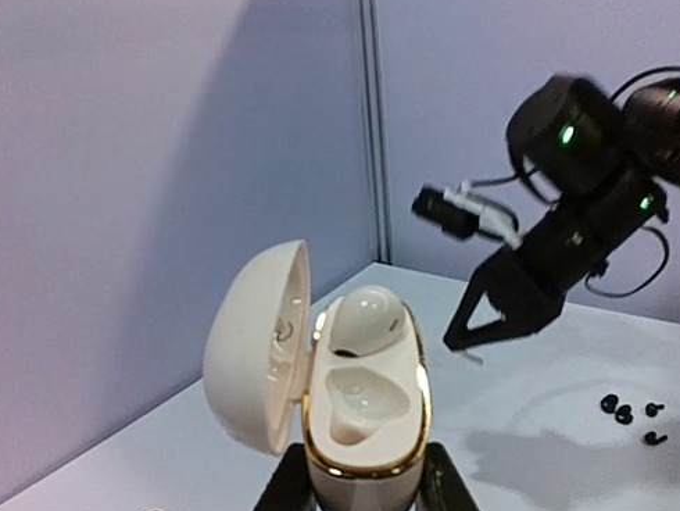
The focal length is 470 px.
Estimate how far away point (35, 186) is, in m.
0.43
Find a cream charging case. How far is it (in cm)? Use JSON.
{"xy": [365, 414], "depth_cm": 8.0}
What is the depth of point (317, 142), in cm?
82.2
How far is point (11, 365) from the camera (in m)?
0.41
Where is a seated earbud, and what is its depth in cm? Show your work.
Location: (372, 317)
Opposite edges: (333, 321), (407, 321)
Span in pixels = 407 - 333 = 74 px
Actual span ≈ 1.5 cm
Distance from the camera = focal length * actual span / span in pixels = 470 * 1.5 / 74 = 9.5 cm
